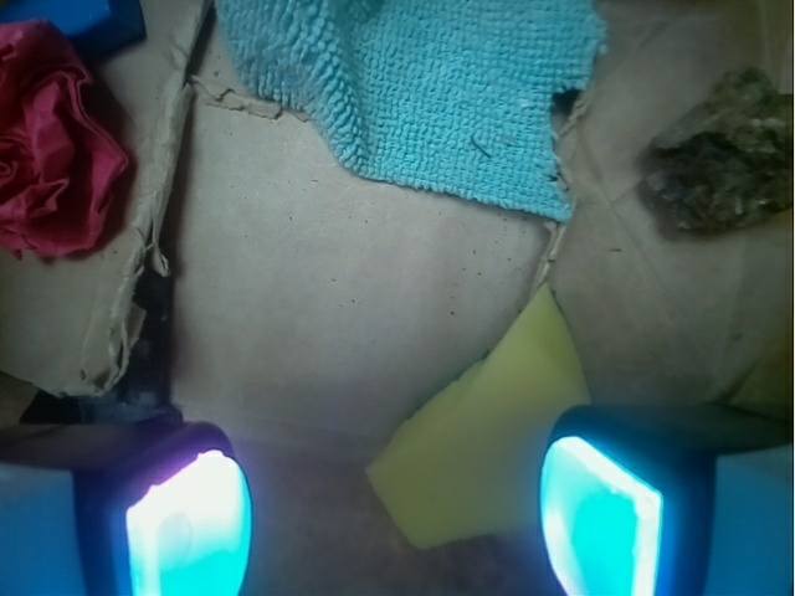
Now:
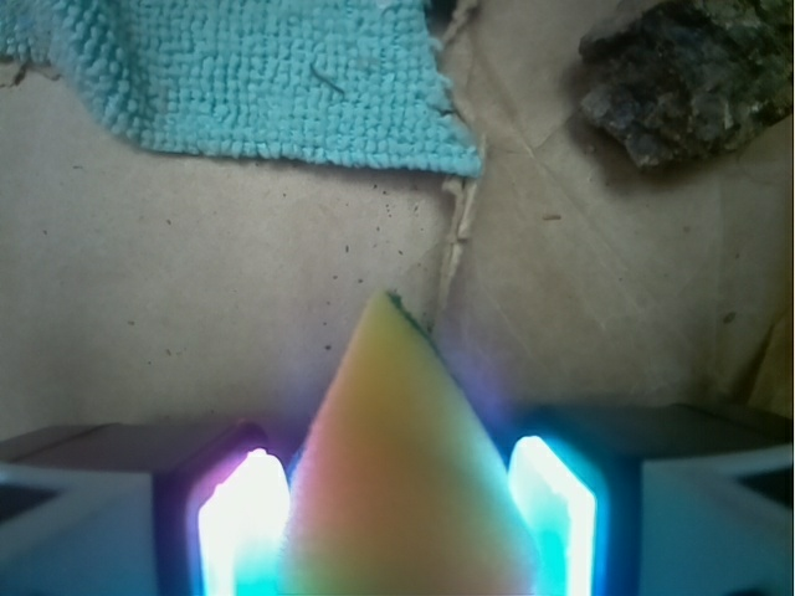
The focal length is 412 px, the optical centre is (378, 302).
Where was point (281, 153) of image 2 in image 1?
[445, 190]
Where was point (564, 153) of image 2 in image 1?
[632, 207]
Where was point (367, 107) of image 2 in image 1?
[503, 167]
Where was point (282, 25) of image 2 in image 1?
[456, 108]
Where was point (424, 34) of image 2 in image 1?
[547, 126]
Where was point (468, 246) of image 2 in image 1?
[554, 264]
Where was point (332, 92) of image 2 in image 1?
[482, 155]
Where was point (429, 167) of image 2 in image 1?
[538, 212]
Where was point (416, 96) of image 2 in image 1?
[536, 165]
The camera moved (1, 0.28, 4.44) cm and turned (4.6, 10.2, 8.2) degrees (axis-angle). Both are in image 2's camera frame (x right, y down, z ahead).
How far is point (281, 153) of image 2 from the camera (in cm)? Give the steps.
Match in image 1: (445, 190)
Lens distortion: small
Without the rotation = (445, 190) rotated by (-4.6, -10.2, -8.2) degrees = (357, 223)
Shift in x = 357 - 281 = 76 px
Pixels from centre = 357 - 378 = -21 px
Depth = (focal length × move right - pixels from centre × move ahead) / shift = (412 × 1 - (-21) × 4.44) / 76 = (412 - (-93.24)) / 76 = 505.24 / 76 = 6.6 cm
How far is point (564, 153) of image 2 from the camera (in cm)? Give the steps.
Match in image 1: (632, 207)
Lens distortion: too large to triangulate
Depth ≈ 7.2 cm
